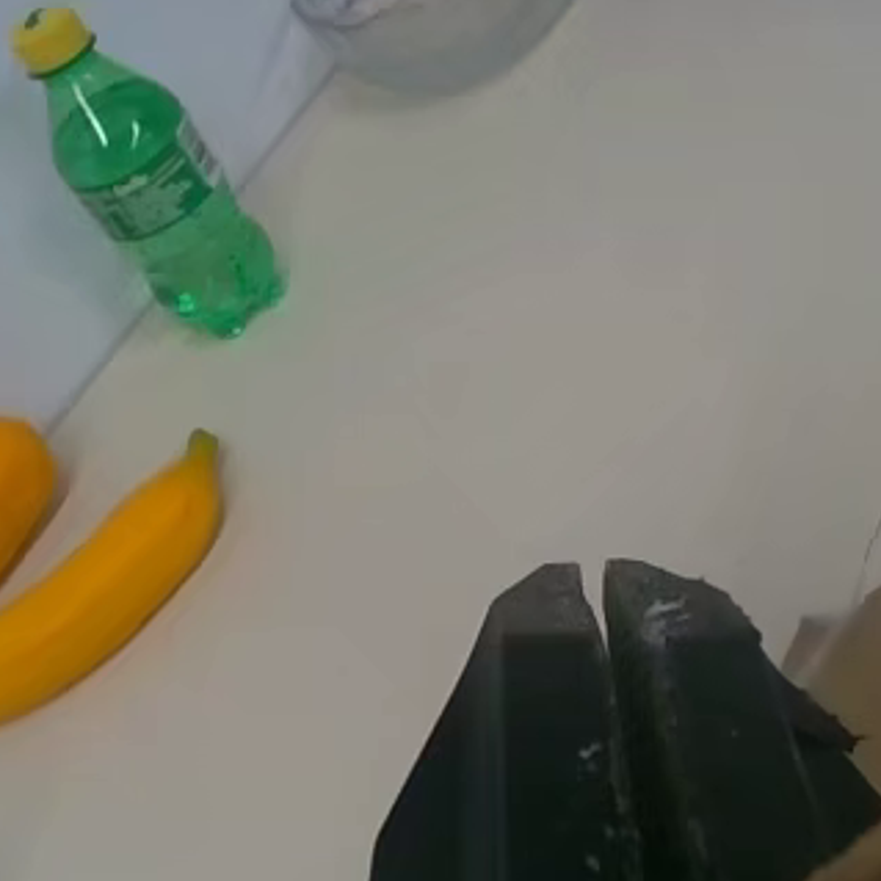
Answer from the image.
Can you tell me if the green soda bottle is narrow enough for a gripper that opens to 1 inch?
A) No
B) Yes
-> A
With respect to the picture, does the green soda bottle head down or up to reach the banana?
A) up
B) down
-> B
